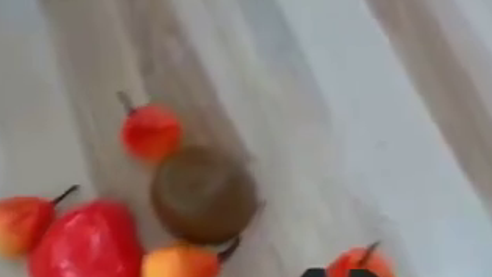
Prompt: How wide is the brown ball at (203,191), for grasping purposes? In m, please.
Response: roughly 0.048 metres

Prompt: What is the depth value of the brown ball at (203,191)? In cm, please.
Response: roughly 23.0 centimetres

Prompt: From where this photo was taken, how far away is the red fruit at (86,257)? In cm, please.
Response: roughly 23.5 centimetres

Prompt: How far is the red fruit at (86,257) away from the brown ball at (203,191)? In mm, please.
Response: roughly 64 millimetres

